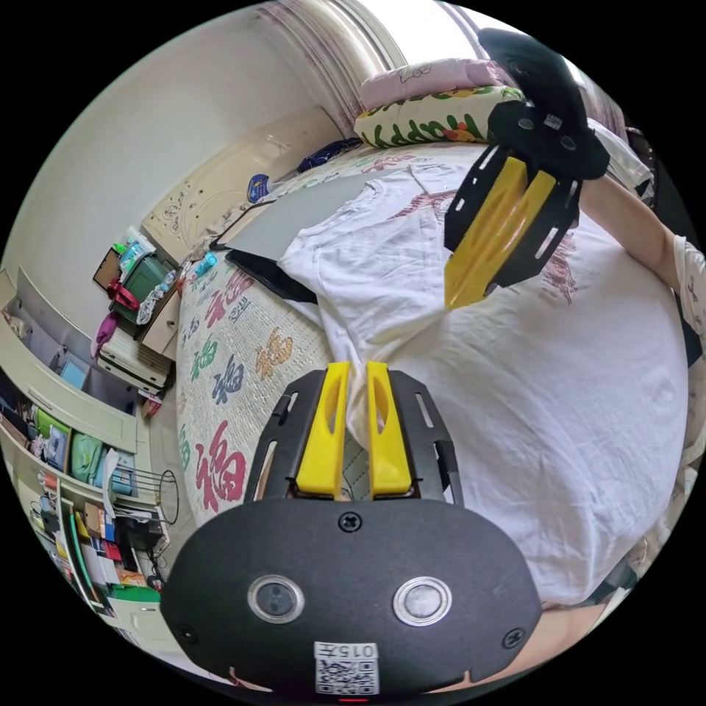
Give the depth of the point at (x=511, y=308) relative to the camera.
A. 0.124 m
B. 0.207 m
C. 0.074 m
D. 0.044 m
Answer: B
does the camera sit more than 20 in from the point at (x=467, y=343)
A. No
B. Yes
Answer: A
